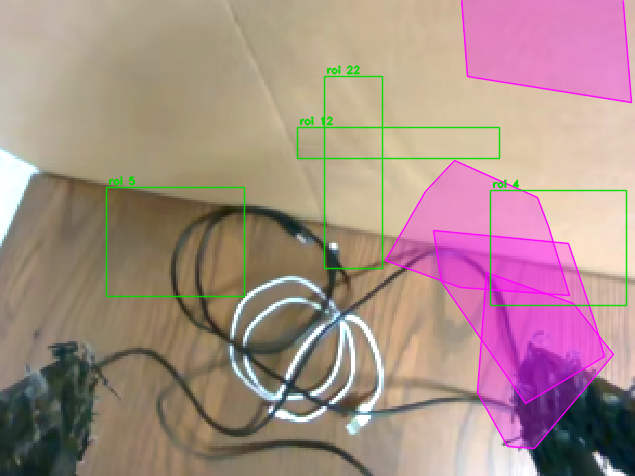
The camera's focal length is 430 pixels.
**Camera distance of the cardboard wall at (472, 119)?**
229 mm

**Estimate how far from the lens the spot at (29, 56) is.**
263 mm

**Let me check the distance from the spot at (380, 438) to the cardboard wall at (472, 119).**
308 mm

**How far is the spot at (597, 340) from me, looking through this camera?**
405 mm

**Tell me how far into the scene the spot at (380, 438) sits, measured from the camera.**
407 mm

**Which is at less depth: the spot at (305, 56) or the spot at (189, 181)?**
The spot at (305, 56)

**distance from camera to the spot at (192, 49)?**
222 mm

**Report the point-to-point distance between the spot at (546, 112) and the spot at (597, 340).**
290 mm

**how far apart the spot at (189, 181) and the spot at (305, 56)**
269 mm

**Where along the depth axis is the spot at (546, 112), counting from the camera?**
209 mm

